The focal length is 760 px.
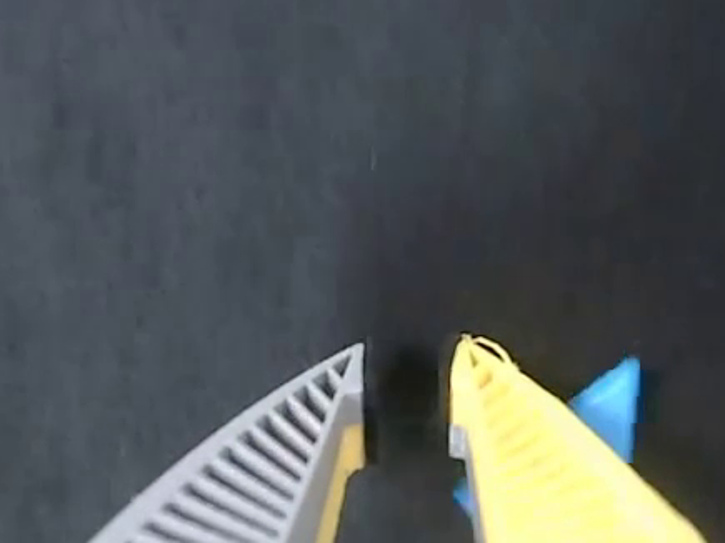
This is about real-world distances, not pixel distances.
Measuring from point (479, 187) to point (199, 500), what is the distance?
0.189 ft

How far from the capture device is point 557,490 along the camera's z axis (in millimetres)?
93

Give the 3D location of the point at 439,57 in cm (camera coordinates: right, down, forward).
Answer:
(1.1, -3.2, 11.2)

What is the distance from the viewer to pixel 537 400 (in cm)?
10.4

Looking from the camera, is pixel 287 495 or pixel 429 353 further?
pixel 429 353

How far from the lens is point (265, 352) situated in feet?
0.40

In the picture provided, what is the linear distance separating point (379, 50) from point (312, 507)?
0.07m

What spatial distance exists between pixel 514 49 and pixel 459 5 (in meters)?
0.01

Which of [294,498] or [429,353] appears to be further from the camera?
[429,353]

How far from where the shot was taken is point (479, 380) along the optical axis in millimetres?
110

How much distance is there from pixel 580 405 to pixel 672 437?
0.01 meters

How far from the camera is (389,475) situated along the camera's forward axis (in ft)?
0.39

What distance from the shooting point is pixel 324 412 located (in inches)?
4.25

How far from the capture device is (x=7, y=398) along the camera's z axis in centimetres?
13.2

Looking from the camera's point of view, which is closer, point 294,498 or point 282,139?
point 294,498

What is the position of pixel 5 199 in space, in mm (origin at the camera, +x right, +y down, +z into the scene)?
(-58, -12, 128)

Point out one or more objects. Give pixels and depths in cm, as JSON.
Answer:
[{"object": "blue triangle", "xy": [612, 400], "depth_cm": 10.6}]

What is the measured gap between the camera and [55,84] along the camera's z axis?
0.12m
